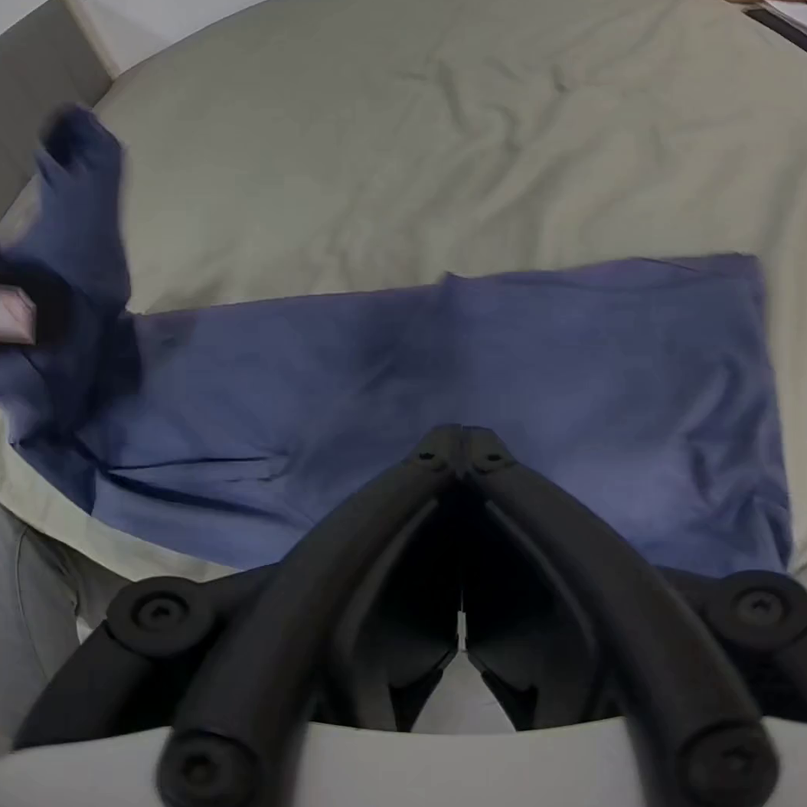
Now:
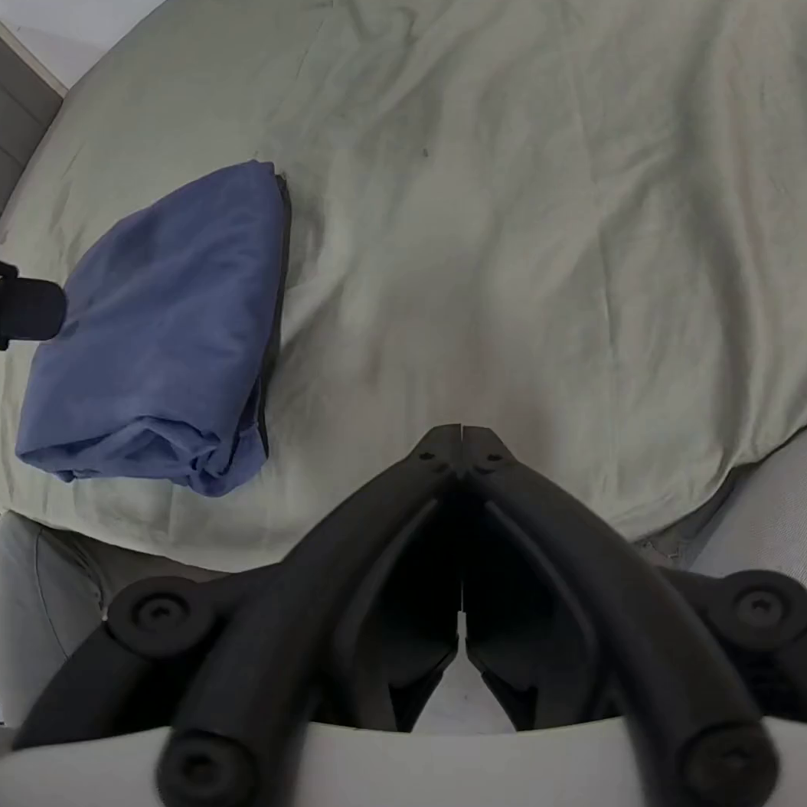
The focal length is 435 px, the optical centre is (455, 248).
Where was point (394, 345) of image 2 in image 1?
hidden
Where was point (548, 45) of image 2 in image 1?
[643, 188]
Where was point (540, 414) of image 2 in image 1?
hidden
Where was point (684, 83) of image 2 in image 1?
[759, 253]
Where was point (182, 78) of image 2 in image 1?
[258, 110]
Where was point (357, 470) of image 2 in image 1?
hidden
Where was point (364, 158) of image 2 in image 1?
[461, 265]
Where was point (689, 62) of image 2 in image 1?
[765, 232]
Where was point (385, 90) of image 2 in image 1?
[484, 196]
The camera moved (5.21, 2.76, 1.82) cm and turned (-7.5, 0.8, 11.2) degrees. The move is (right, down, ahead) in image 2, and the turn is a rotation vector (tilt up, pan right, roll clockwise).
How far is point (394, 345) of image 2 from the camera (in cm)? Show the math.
In image 1: hidden, so can't triangulate
Depth by eye ≈ 18.6 cm
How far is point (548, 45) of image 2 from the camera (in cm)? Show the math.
In image 1: (643, 188)
Lens distortion: too large to triangulate
Depth by eye ≈ 25.3 cm
